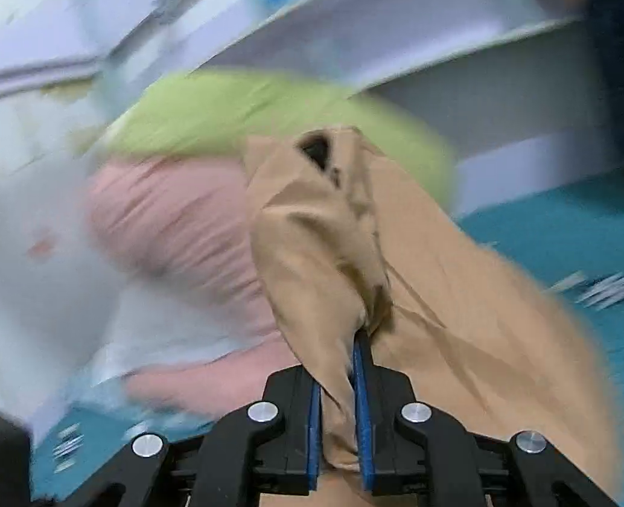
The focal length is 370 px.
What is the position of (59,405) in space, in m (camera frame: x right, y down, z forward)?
(-0.618, 0.368, 0.692)

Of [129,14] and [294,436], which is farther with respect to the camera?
[129,14]

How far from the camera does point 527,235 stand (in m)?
0.649

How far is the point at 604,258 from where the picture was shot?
46.0 centimetres

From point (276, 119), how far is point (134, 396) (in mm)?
604

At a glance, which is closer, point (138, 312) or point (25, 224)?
point (138, 312)

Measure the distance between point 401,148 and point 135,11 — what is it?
1000 millimetres

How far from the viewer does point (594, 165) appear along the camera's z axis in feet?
2.339

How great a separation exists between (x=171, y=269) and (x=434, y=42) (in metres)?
0.730

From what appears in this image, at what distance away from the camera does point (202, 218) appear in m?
0.479

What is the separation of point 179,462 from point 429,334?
0.099 m

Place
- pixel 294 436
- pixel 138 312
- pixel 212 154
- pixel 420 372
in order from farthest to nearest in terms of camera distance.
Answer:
1. pixel 138 312
2. pixel 212 154
3. pixel 420 372
4. pixel 294 436

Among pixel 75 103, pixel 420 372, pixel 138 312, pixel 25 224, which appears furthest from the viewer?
pixel 75 103

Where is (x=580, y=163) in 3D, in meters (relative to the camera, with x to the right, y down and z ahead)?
(0.666, -0.223, 0.728)

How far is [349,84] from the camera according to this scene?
2.663 feet

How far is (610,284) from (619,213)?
0.779 ft

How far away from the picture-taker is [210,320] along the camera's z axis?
547 mm

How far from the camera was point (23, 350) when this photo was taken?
0.655 meters

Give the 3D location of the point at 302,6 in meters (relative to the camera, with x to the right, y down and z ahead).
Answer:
(-0.028, -0.543, 0.691)

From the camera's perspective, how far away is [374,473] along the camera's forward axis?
0.198ft

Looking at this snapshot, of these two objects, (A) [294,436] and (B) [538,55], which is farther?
(B) [538,55]

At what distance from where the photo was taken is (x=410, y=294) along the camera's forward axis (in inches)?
5.53

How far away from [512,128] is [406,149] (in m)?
0.421
